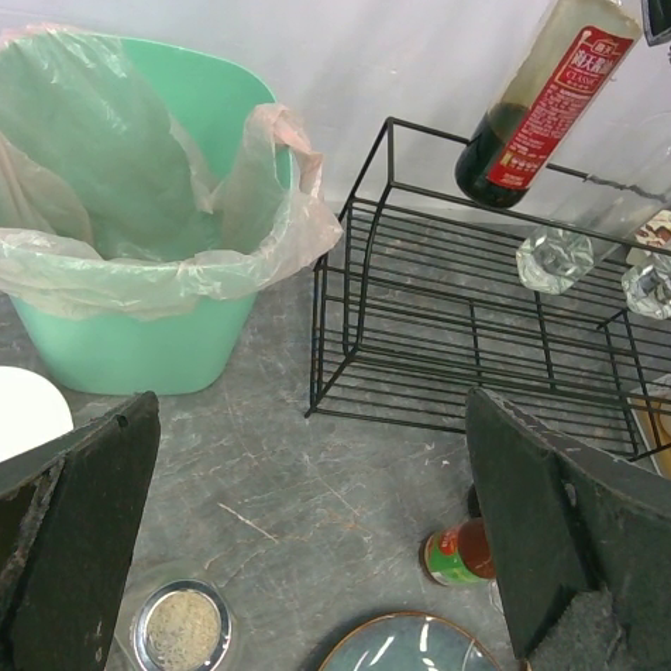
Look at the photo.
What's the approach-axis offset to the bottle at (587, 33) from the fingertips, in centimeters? 29.2
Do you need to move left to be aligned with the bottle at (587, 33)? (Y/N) N.
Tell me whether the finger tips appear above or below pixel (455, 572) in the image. Above.
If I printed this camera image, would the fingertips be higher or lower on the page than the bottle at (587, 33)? Lower.
